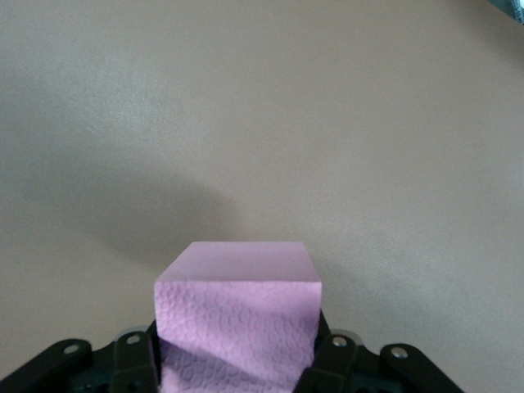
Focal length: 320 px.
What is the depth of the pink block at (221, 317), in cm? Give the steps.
Real span ≈ 5.9 cm
Endpoints: (156, 317), (318, 317)
Span in the image = 318 - 156 = 162 px
Distance = focal length × real span / span in the image = 320 × 5.9 / 162 = 11.7 cm
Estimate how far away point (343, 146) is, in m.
0.26
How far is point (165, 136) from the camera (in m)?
0.26
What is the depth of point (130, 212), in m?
0.26
